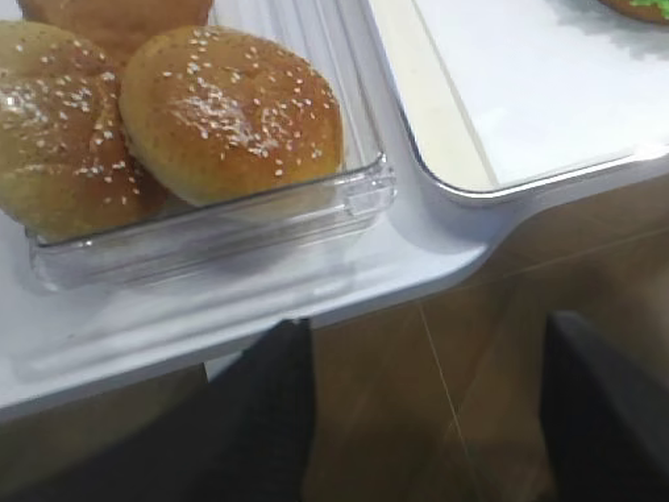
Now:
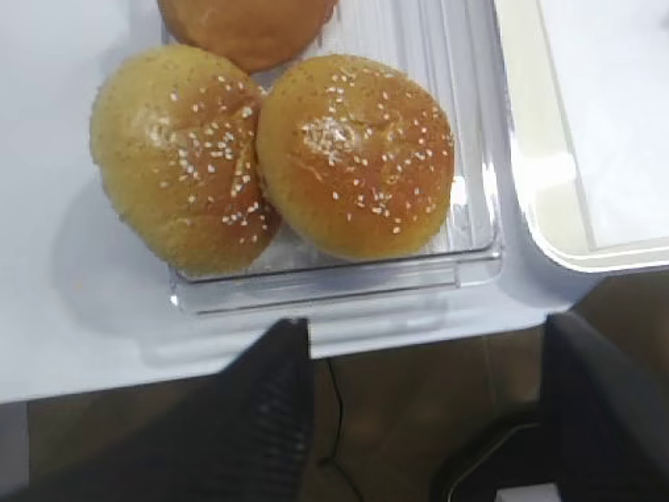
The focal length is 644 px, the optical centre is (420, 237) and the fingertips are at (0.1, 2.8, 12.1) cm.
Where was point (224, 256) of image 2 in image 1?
[87, 217]
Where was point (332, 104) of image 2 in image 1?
[194, 53]
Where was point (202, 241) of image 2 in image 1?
[57, 194]
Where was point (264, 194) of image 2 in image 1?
[130, 152]
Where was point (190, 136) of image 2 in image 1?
[38, 82]
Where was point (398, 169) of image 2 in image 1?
[273, 112]
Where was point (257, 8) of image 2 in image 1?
[122, 0]
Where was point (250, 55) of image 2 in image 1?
[120, 48]
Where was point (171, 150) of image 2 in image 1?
[16, 95]
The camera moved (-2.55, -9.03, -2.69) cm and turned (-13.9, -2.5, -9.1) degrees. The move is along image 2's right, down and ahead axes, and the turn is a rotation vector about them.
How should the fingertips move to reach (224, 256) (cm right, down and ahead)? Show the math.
In image 1: (87, 217)
Lens distortion: small
With the camera's turn undone = (87, 217) rotated by (13.9, 2.5, 9.1) degrees = (127, 6)
Disparity in y = 6 − 256 = -250 px
Pixels from centre = 6 − 237 = -231 px
Depth = (focal length × move down − pixels from centre × move ahead) / disparity = (644 × (-9.03) − (-231) × (-2.69)) / (-250) = (-5815.32 − 621.39) / (-250) = -6436.71 / (-250) = 25.7 cm
Right of the camera = (x − centre x) × depth / focal length = (224 − 420) × 25.7 / 644 = -7.8 cm
Down from the camera = (y − centre y) × depth / focal length = (256 − 237) × 25.7 / 644 = 0.8 cm
Offset = (right, down, depth) − fingertips = (-7.8, 0.8, 25.7) − (0.1, 2.8, 12.1) = (-7.9, -2.0, 13.6) cm
If I closed now, would that point be between the fingertips? no
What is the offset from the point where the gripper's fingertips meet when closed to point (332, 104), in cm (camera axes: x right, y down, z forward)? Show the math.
In image 1: (194, 53)
Lens distortion: small
With the camera's turn undone = (194, 53) rotated by (13.9, 2.5, 9.1) degrees = (249, -164)
Disparity in y = -164 − 104 = -268 px
Pixels from centre = -164 − 237 = -401 px
Depth = (focal length × move down − pixels from centre × move ahead) / disparity = (644 × (-9.03) − (-401) × (-2.69)) / (-268) = (-5815.32 − 1078.69) / (-268) = -6894.01 / (-268) = 25.7 cm
Right of the camera = (x − centre x) × depth / focal length = (332 − 420) × 25.7 / 644 = -3.5 cm
Down from the camera = (y − centre y) × depth / focal length = (104 − 237) × 25.7 / 644 = -5.3 cm
Offset = (right, down, depth) − fingertips = (-3.5, -5.3, 25.7) − (0.1, 2.8, 12.1) = (-3.6, -8.1, 13.6) cm
If I closed now, would that point be between the fingertips? no
